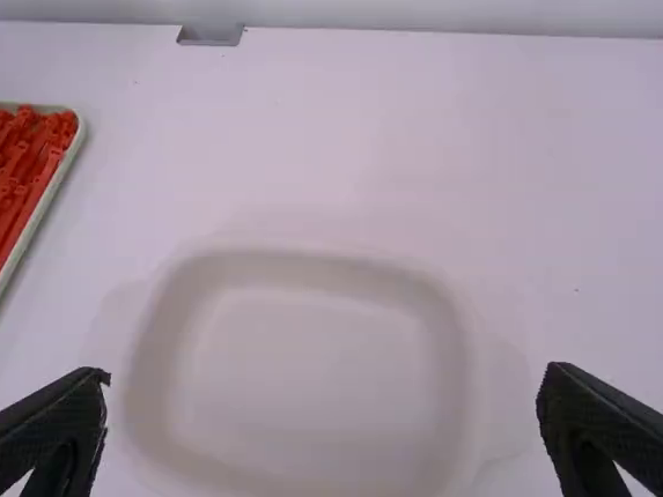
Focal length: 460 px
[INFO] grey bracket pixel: (211, 36)
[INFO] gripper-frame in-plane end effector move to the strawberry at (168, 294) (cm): Can't see any strawberry
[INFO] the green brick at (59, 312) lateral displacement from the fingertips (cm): Not in frame
